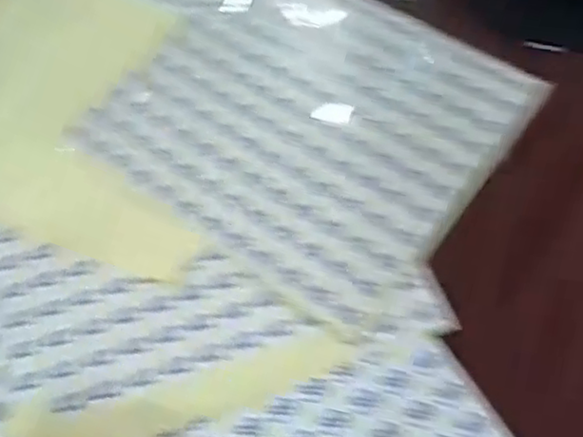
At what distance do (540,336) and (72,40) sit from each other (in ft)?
0.845

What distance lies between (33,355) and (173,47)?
0.163 meters

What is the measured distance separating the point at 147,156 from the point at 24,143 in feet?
0.190

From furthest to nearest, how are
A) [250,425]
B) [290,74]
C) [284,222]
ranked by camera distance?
[290,74], [284,222], [250,425]

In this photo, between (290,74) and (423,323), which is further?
(290,74)

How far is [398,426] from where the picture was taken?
0.255 meters

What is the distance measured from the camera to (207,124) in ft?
1.071

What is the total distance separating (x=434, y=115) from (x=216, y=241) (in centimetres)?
11.5

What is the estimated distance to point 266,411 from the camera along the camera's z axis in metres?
0.261

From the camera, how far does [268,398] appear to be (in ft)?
0.865

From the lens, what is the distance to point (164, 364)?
271 millimetres

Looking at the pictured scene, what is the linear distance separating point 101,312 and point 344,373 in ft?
0.332

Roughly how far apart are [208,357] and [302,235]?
0.064 meters

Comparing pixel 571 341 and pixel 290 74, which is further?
pixel 290 74

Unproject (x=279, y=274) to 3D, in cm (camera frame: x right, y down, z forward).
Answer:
(-0.5, 2.3, 28.6)

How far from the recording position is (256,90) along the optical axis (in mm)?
336

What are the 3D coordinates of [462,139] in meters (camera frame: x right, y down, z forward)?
(0.077, -0.036, 0.313)

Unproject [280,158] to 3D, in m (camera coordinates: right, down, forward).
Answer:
(-0.005, -0.027, 0.314)

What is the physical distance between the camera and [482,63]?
0.336m

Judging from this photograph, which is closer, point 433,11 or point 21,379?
point 21,379

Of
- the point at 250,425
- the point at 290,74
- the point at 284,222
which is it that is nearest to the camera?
the point at 250,425

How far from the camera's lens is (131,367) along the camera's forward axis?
271 mm

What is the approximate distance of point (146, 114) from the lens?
33.1cm
